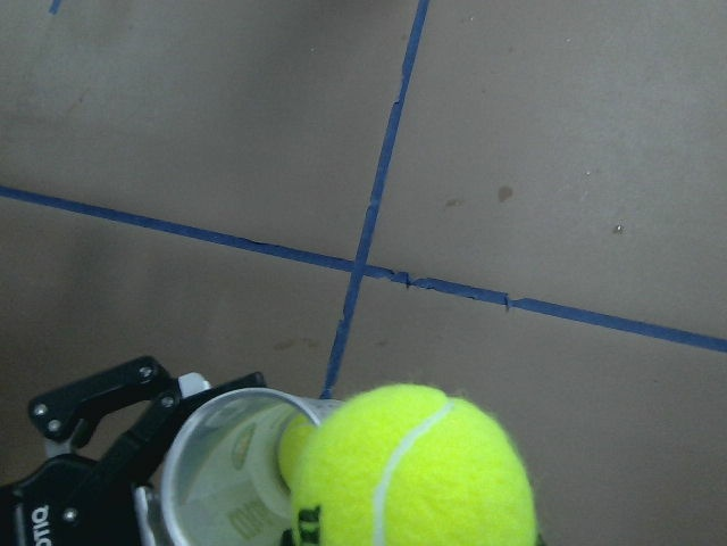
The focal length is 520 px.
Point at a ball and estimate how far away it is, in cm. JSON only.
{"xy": [407, 466], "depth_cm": 13.0}
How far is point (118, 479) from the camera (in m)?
0.228
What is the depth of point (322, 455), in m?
0.139
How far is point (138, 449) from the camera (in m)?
0.232
